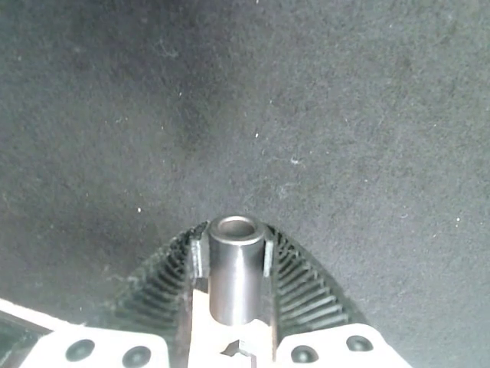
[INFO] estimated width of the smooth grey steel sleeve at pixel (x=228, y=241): 1.9 centimeters
